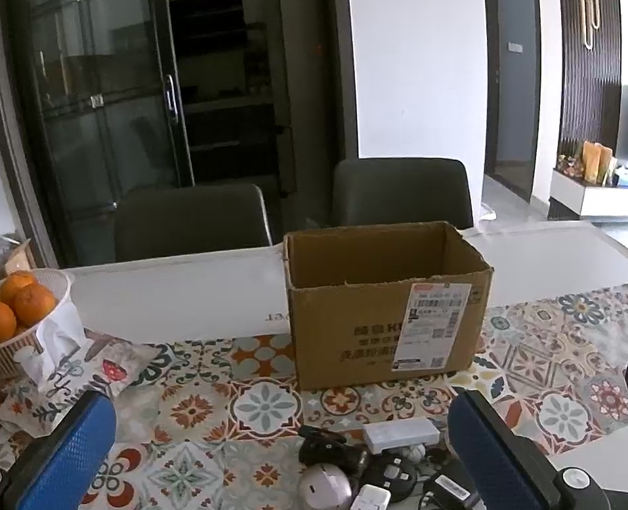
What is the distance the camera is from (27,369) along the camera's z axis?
1.237 ft

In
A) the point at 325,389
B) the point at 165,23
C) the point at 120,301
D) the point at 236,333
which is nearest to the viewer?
the point at 325,389

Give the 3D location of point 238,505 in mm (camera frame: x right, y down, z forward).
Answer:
(-73, 254, 348)

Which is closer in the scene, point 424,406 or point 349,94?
point 424,406

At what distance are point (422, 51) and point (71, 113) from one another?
153.5 cm

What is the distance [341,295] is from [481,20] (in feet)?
5.332

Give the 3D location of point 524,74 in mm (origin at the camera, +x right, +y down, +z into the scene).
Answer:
(2040, -1746, 3215)

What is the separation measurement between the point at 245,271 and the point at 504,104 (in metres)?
3.787

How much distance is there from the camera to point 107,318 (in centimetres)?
64.6

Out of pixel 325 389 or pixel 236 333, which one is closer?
pixel 325 389

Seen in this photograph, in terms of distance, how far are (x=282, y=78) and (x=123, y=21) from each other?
0.758 m

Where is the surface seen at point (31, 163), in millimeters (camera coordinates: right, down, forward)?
(-1315, -458, 1531)

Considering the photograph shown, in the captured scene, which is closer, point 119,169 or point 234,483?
point 234,483

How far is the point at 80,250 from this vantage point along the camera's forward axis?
1807 mm

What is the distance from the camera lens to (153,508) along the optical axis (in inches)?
13.28

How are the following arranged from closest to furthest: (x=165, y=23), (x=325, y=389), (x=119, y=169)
(x=325, y=389), (x=165, y=23), (x=119, y=169)

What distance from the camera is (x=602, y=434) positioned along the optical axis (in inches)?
14.74

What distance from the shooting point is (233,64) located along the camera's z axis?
1657 millimetres

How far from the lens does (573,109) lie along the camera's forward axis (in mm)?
2402

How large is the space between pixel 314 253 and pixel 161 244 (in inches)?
18.37

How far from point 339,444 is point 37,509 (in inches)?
13.96

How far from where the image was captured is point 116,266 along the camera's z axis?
82.3cm

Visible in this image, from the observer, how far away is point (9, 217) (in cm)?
153.5
